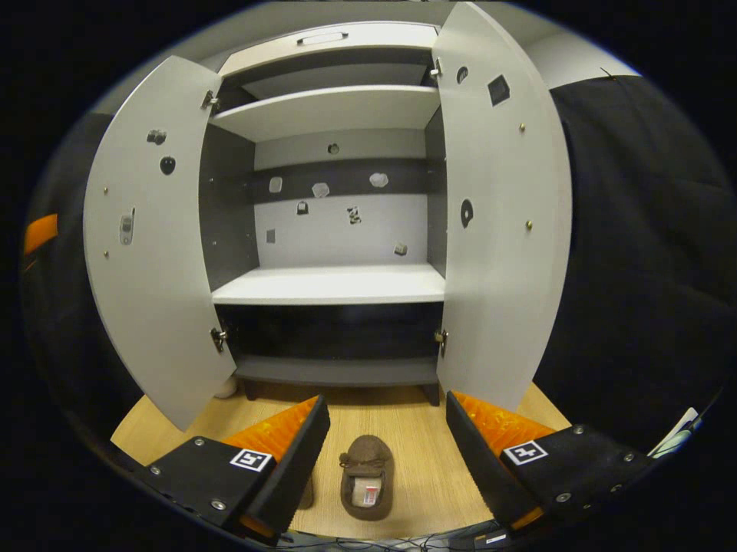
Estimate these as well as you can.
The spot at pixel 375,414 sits 0.51 metres from the camera.
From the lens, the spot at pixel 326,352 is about 0.58 metres away.
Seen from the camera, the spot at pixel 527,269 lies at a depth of 0.17 metres.
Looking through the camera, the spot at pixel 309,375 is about 0.49 metres away.
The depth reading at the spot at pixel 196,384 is 0.33 metres.
